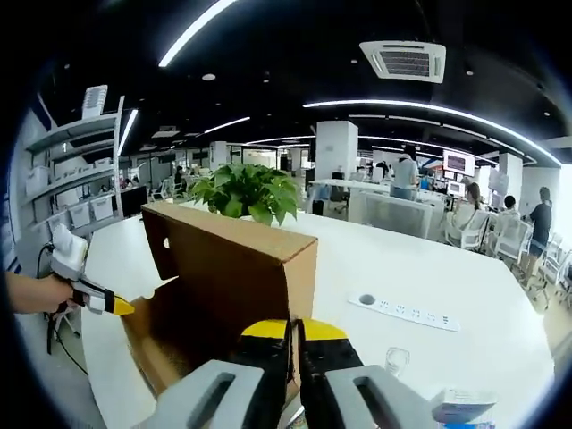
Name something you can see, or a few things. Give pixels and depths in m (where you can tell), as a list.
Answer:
- white power strip [402,313]: 0.351 m
- clear glass [396,360]
- box [232,286]
- table [429,268]: 0.524 m
- potted green plant [246,192]: 0.571 m

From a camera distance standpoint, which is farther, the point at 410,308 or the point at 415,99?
the point at 415,99

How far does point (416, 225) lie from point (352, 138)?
16.326ft

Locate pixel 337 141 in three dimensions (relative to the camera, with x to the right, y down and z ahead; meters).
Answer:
(1.206, -2.545, 4.898)

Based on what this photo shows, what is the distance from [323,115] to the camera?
15.438ft

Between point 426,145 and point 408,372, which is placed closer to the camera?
point 408,372

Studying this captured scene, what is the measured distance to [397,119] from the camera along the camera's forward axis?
161.35 inches

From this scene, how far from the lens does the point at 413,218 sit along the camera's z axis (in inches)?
34.32

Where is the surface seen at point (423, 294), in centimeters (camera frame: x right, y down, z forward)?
(34.5, 17.3, 40.4)

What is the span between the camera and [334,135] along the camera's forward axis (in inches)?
192.55

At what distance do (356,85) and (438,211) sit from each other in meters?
2.83

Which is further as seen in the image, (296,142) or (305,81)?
(296,142)

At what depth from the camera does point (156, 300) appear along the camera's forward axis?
27.1 centimetres

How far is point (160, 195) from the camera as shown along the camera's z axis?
410.5cm

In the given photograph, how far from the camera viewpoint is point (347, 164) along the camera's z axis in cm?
489.5

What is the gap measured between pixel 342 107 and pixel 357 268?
4.96 metres

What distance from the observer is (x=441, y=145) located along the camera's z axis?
421.8cm

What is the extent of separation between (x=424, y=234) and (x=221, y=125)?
19.425ft
